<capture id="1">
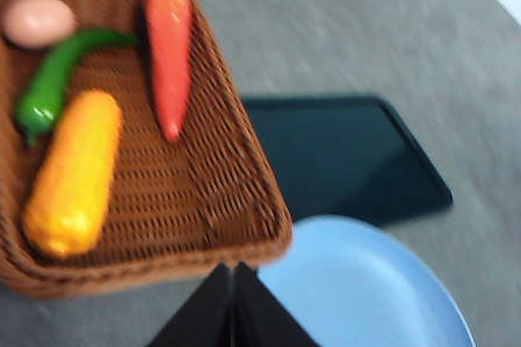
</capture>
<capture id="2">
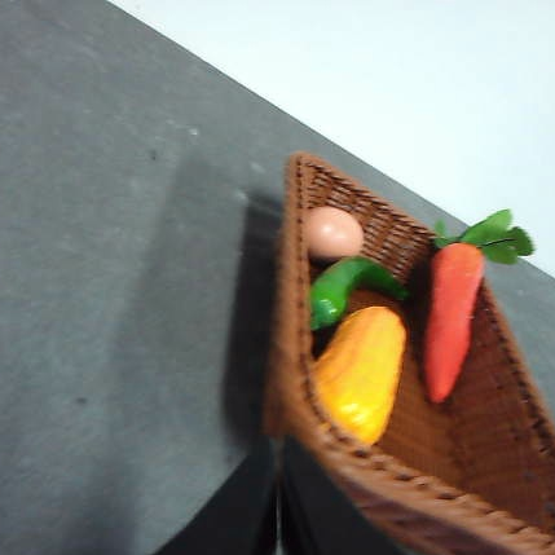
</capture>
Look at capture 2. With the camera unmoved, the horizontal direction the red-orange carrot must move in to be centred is left.
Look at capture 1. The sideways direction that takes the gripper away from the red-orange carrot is right.
